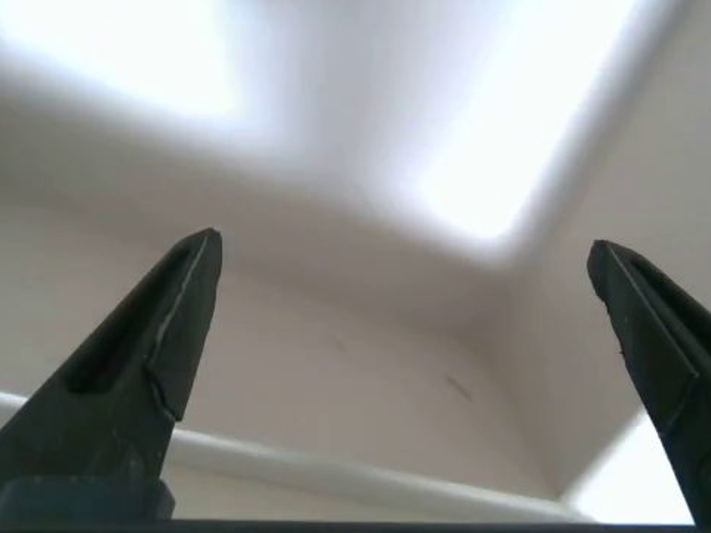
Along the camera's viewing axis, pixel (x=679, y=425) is nine centimetres out.
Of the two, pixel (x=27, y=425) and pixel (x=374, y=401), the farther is pixel (x=374, y=401).
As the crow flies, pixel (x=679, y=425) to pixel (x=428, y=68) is twenty-three centimetres.
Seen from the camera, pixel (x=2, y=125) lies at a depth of twenty-six centimetres.
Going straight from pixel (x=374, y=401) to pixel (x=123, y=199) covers eighteen centimetres.
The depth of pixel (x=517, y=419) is twenty-six centimetres.
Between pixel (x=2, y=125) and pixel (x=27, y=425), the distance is twenty-five centimetres.
